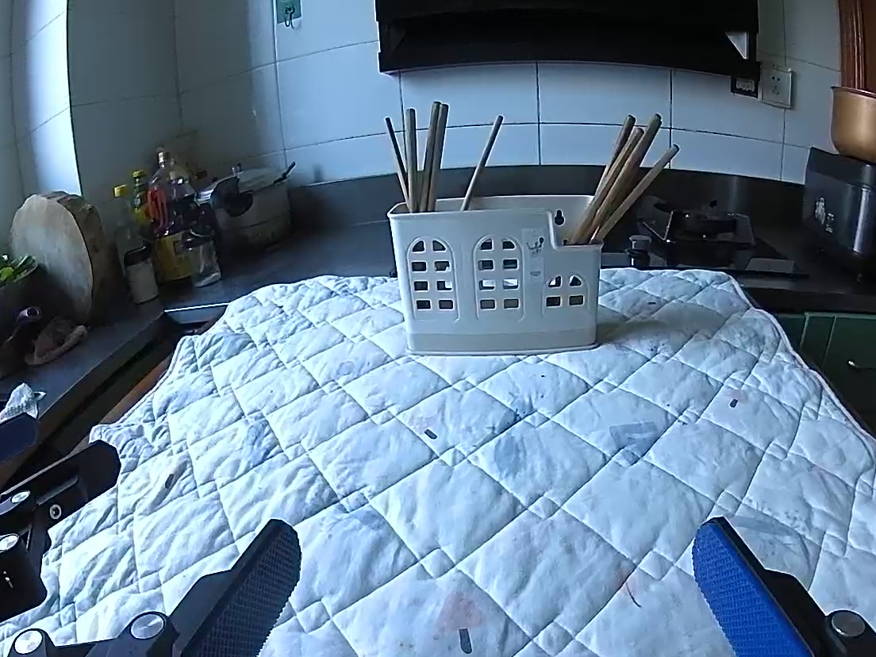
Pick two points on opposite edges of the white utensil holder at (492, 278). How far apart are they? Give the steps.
True size ≈ 18.7 cm
Edges: (399, 280), (598, 271)
Size in the image = √((598 - 399)² + (280 - 271)²) = 199 px
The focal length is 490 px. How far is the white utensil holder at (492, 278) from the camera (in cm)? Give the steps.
Depth = focal length · true size / size in the image = 490 · 18.7 / 199 = 46.0 cm
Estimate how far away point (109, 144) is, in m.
0.772
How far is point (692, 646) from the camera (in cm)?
20.6
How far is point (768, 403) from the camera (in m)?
0.379
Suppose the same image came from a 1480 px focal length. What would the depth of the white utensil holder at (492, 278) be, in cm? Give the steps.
Depth = focal length · true size / size in the image = 1480 · 18.7 / 199 = 139.1 cm
